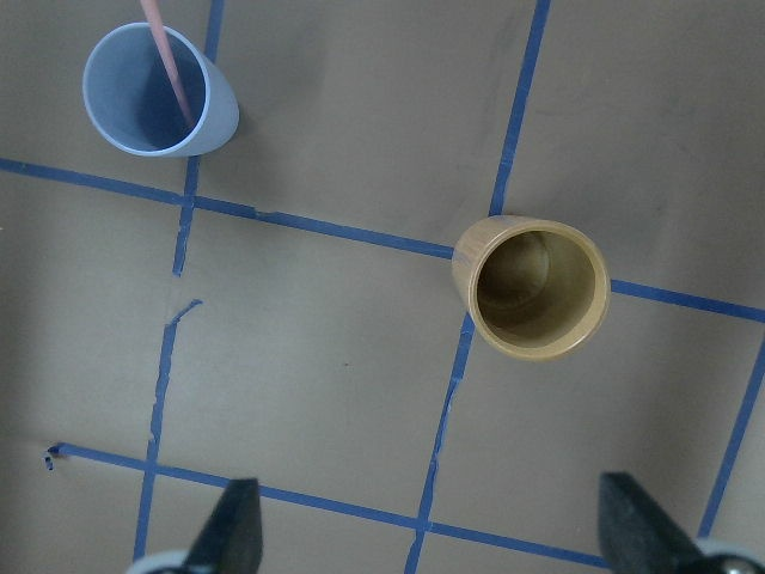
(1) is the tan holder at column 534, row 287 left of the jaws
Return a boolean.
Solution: false
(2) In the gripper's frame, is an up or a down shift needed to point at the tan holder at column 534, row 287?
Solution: up
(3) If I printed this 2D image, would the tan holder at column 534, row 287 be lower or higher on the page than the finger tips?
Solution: higher
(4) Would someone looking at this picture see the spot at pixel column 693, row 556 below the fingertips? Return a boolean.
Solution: true
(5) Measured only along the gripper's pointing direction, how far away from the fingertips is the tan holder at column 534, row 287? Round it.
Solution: approximately 27 cm
